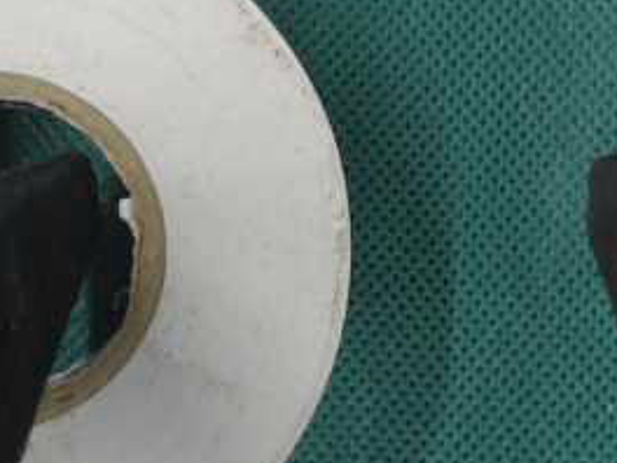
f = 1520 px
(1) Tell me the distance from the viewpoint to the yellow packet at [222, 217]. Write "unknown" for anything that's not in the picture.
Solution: unknown
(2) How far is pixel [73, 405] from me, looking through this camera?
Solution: 0.158 m.
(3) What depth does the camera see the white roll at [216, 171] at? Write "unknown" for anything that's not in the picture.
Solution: 0.158 m.
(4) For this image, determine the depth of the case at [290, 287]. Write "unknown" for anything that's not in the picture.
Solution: unknown
